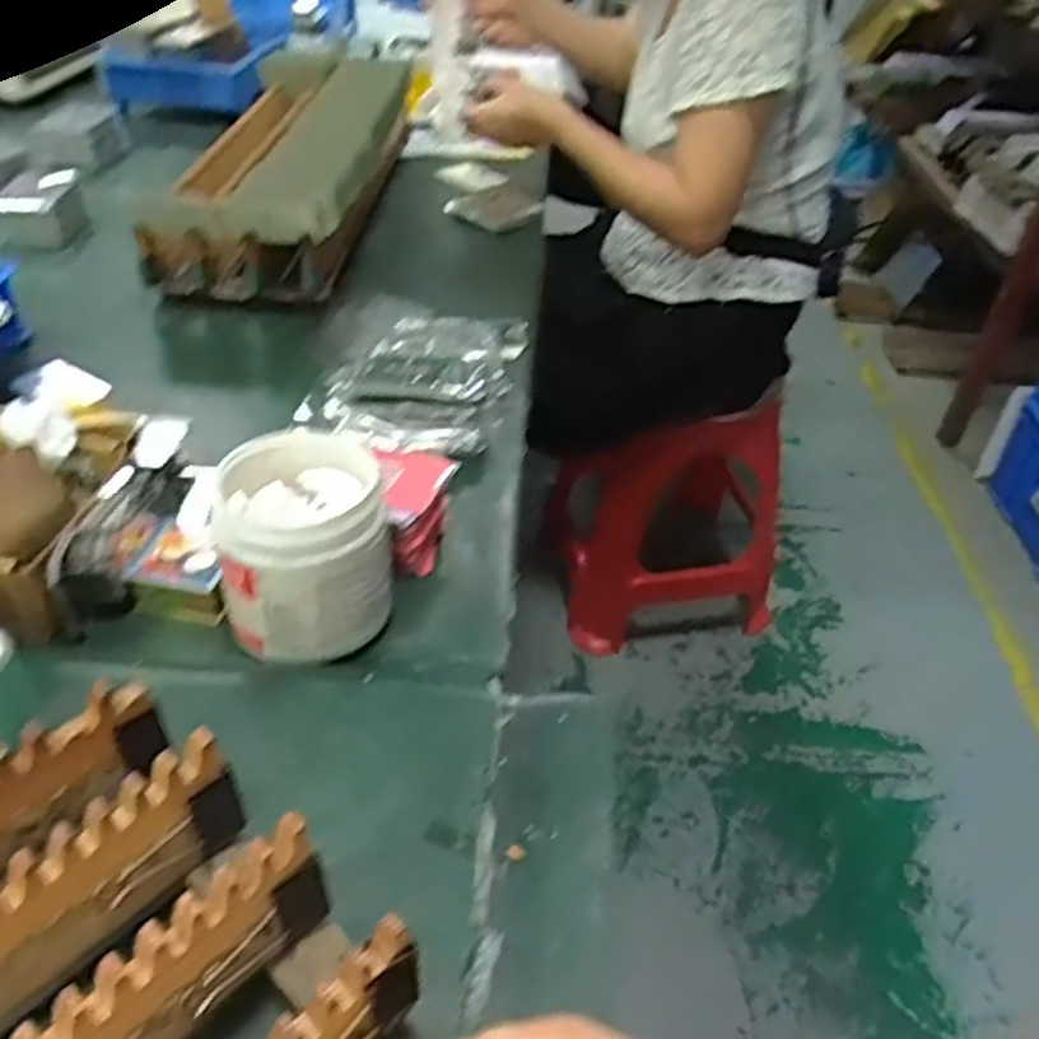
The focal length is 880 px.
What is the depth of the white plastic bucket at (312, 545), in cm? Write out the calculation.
Edges: (302, 428), (302, 664)
Real size ≈ 13.8 cm
Apparent size = 664 − 428 = 236 px
Distance from the camera = focal length × real size ÷ apparent size = 880 × 13.8 ÷ 236 = 51.5 cm
